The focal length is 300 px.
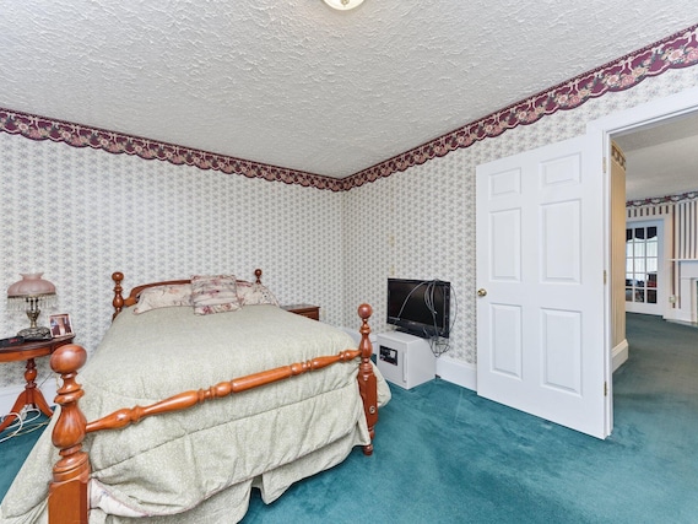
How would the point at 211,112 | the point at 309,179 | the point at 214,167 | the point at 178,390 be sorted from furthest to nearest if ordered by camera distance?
1. the point at 309,179
2. the point at 214,167
3. the point at 211,112
4. the point at 178,390

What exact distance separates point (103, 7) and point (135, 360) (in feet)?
5.67

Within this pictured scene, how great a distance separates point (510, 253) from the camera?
2.56m

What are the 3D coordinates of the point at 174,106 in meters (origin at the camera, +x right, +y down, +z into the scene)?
(-1.40, -1.25, 2.40)

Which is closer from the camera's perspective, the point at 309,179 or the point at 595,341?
the point at 595,341

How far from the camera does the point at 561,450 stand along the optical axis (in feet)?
6.45

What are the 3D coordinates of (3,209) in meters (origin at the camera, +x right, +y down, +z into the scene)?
(-2.86, -0.44, 2.43)

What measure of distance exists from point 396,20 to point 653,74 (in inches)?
65.1

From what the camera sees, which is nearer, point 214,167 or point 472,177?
point 472,177

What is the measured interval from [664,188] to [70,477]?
7984 millimetres

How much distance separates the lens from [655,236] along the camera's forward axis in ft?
20.7

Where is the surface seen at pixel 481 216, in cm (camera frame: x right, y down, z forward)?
(117, -40, 274)

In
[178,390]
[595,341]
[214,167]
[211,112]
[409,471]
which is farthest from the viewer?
[214,167]

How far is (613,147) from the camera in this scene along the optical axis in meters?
3.13

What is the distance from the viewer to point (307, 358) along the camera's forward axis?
171 centimetres

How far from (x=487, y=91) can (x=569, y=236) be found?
123 cm

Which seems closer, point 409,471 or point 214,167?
point 409,471

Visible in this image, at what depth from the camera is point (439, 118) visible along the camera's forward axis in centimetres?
274

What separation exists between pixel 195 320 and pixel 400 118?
2.42 meters

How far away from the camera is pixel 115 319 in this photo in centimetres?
251

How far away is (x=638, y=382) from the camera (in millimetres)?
3024

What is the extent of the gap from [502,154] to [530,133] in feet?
0.82

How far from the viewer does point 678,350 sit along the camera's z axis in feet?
13.2
